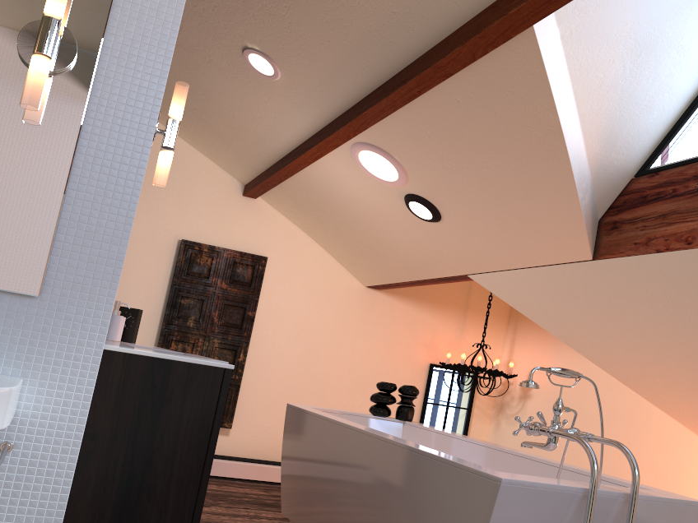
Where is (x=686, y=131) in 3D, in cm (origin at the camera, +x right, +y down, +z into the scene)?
(139, -53, 309)

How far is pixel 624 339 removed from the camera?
11.1 feet

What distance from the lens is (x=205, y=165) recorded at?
536 centimetres

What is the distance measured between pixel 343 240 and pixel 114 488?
3425 mm

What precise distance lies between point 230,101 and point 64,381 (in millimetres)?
2871

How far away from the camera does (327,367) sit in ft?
18.3

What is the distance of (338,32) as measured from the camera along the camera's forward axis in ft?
10.0

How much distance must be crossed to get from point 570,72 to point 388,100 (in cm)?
75

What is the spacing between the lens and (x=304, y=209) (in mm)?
5157

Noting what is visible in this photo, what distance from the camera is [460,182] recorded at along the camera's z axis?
11.6 ft

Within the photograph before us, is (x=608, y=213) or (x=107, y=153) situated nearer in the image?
(x=107, y=153)

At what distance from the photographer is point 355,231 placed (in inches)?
193

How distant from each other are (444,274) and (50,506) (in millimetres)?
3214

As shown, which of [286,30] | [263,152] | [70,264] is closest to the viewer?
[70,264]

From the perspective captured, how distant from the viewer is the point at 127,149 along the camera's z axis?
177cm

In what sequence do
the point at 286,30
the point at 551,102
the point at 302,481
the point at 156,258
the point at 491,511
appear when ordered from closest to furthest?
the point at 491,511 < the point at 551,102 < the point at 286,30 < the point at 302,481 < the point at 156,258

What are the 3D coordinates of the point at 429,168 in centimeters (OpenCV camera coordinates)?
(39, -45, 361)

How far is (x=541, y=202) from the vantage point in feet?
10.6

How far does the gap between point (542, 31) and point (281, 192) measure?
2888 mm

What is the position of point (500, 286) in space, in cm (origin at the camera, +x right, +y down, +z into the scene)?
(84, 14, 409)

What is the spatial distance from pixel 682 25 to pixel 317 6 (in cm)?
139

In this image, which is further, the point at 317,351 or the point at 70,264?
the point at 317,351

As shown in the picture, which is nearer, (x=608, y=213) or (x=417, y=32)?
(x=417, y=32)
